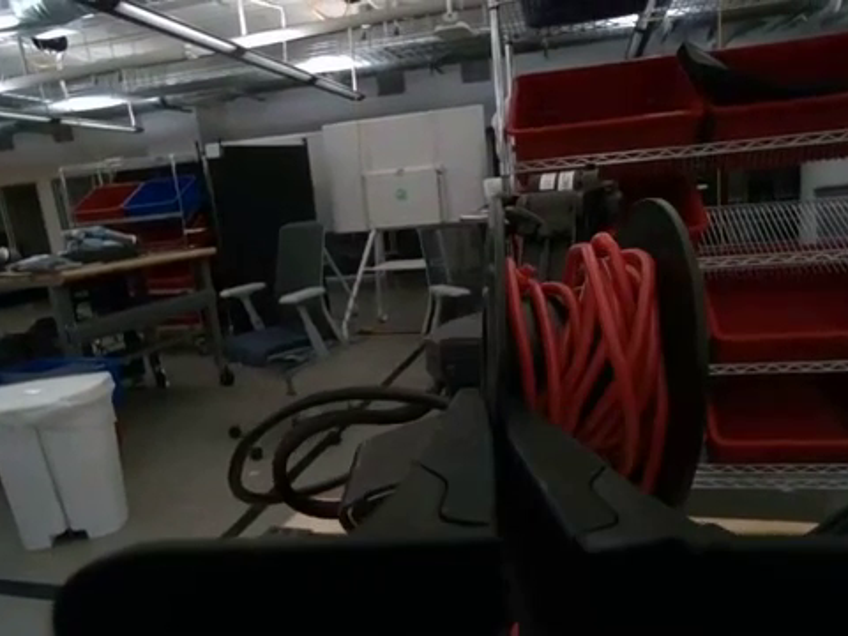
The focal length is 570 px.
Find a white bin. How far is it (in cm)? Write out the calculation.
Location: (46, 417)
Edges: (39, 380), (65, 531)
Span in pixels = sqrt((65 - 39)**2 + (531 - 380)**2) = 153 px
Actual span ~ 60.2 cm
Depth = focal length * actual span / span in pixels = 570 * 60.2 / 153 = 224.3 cm
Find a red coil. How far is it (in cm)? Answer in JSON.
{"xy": [599, 350], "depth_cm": 11.8}
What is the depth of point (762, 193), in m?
2.070
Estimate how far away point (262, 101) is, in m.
5.464
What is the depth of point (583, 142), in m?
1.672
